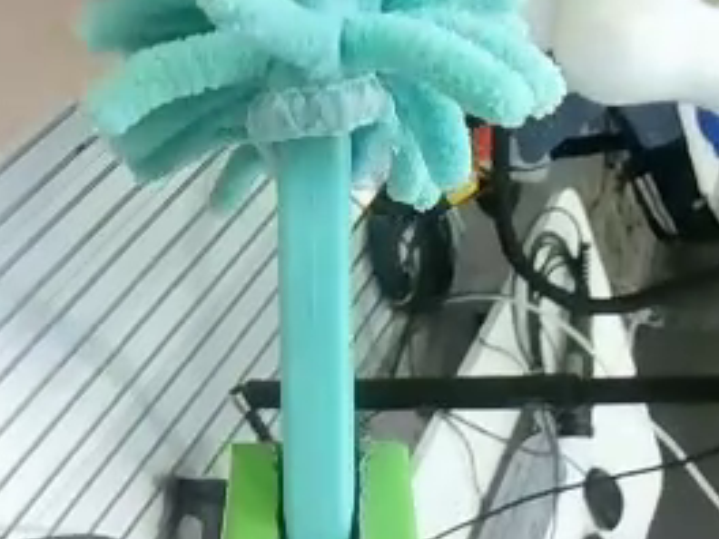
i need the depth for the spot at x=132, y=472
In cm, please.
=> 79 centimetres.
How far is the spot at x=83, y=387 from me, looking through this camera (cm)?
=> 76 centimetres.
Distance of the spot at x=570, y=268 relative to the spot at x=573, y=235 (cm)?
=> 5 centimetres.
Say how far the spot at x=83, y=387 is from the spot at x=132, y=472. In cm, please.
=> 9 centimetres.
